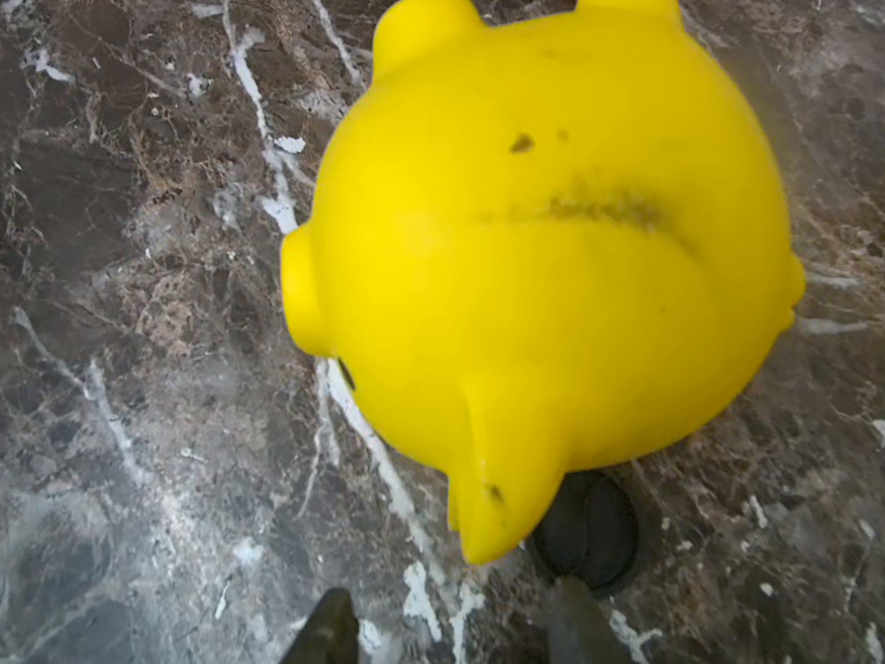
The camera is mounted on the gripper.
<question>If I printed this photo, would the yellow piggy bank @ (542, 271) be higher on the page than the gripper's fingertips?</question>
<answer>Yes.</answer>
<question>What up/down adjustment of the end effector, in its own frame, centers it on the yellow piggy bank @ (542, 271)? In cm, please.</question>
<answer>5.6 centimeters up.</answer>
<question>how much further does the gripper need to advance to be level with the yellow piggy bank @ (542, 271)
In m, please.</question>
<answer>~0.013 meters.</answer>
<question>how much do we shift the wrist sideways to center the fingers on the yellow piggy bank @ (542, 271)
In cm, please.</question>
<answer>1.3 centimeters to the right.</answer>
